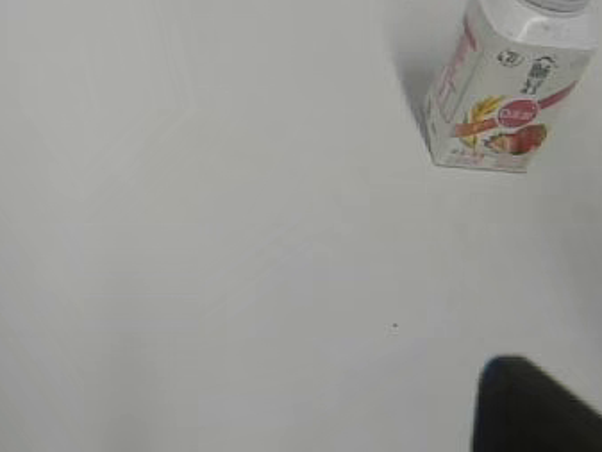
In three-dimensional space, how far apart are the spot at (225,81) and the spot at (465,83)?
It's about 13.5 centimeters.
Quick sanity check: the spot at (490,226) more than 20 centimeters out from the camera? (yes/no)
Yes
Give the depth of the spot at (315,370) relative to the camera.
It's roughly 40.0 centimeters from the lens.
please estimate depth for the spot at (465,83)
Maybe 47.1 centimeters.
